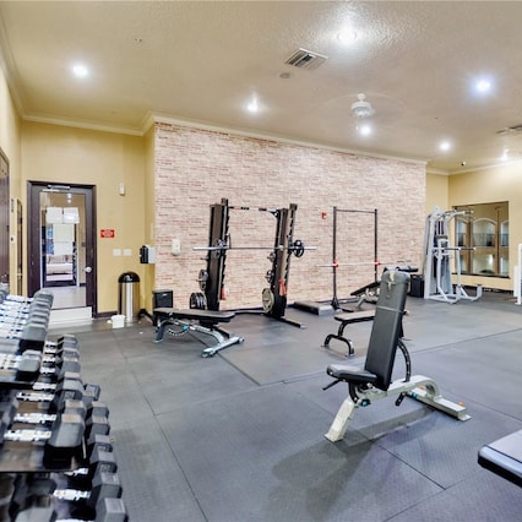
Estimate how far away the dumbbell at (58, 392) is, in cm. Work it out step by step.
Edge pixels: (17, 398), (98, 392)
Physical span ≈ 36.4 cm
Span in pixels = sqrt((98 - 17)^2 + (398 - 392)^2) = 81 px
Focal length ≈ 390 px
Distance = focal length * physical span / span in pixels = 390 * 36.4 / 81 = 175.3 cm
